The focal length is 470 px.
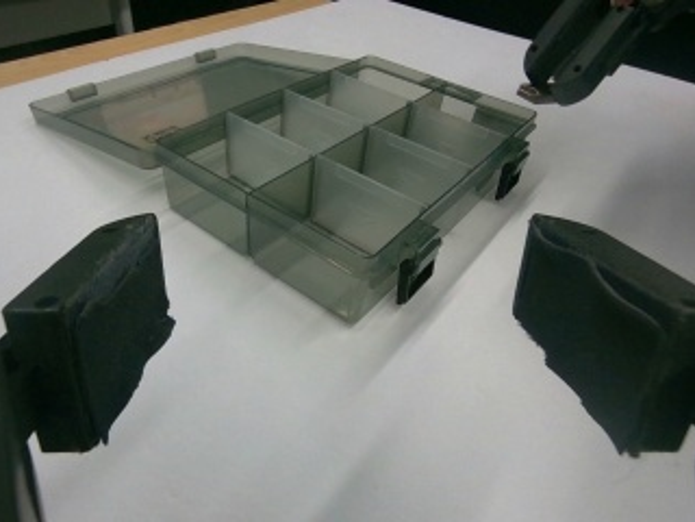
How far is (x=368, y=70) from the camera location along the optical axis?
351 mm

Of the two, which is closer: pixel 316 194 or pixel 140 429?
pixel 140 429

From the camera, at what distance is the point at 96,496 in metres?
0.143

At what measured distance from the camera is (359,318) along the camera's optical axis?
213 millimetres

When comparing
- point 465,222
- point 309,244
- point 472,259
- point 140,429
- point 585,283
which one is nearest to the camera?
point 585,283

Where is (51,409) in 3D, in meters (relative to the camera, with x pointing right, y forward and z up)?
(-0.046, 0.069, -0.023)

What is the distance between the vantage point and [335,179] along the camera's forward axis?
23.6 centimetres

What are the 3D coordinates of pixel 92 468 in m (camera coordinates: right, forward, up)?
(-0.085, 0.149, -0.069)

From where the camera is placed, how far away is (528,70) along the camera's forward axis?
9.11 inches

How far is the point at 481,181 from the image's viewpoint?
0.256 meters

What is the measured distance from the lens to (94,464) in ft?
0.494

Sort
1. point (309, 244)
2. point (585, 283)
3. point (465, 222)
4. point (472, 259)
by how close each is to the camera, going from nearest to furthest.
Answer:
point (585, 283) < point (309, 244) < point (472, 259) < point (465, 222)

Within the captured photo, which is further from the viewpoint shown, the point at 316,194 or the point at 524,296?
the point at 316,194

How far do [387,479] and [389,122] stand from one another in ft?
0.661

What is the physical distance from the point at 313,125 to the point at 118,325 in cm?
23.1

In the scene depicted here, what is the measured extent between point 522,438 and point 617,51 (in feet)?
0.551

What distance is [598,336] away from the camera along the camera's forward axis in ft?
0.274

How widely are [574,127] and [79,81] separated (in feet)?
1.323

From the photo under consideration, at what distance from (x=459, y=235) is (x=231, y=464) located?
0.574 ft

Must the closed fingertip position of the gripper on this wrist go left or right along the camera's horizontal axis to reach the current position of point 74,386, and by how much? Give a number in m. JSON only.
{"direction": "left", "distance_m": 0.037}

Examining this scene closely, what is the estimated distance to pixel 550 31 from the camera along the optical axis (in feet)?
0.735

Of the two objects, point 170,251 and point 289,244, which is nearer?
point 289,244

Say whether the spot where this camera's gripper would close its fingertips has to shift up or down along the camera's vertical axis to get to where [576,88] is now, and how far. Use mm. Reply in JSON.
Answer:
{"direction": "up", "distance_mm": 72}

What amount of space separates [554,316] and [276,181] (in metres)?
0.154

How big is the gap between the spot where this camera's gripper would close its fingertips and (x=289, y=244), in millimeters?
102

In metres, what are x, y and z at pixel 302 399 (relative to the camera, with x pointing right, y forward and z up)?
(-0.017, 0.181, -0.053)

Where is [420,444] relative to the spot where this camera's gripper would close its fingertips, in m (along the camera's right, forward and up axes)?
(0.031, 0.066, -0.072)
